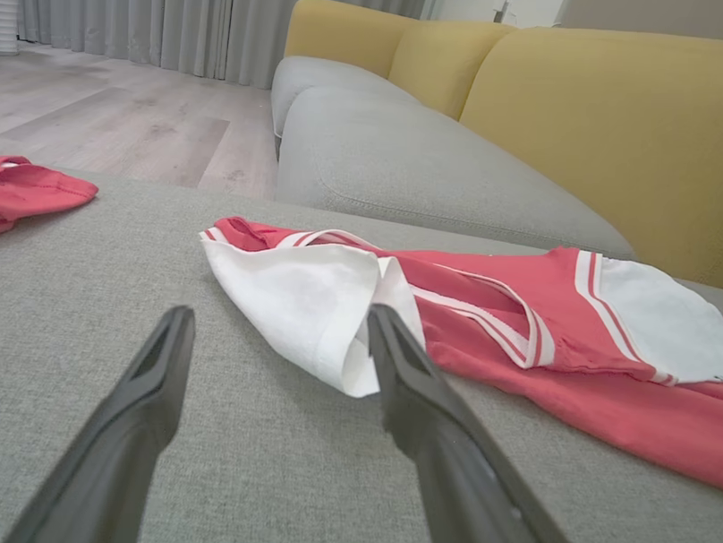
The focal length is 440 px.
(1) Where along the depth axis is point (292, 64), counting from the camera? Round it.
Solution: The estimated depth of point (292, 64) from the camera is 2.2 meters.
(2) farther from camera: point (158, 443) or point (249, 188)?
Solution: Checking point (158, 443) against point (249, 188), the farther from the camera turns out to be point (249, 188).
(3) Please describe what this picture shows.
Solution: Two dark gripper fingers extend over a grey upholstered surface on which red and white clothing lies, with a grey and yellow sofa section, a light wood-look floor and grey curtains behind.
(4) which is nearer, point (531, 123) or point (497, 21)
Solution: In the depth comparison of point (531, 123) and point (497, 21), the closer one is point (531, 123).
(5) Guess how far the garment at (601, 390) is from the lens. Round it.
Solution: The garment at (601, 390) is at a depth of 0.3 meters.
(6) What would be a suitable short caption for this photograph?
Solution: Gripper above clothing on a sofa
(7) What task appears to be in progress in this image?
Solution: A gripper appears to be about to pick up or arrange clothing lying on a sofa.
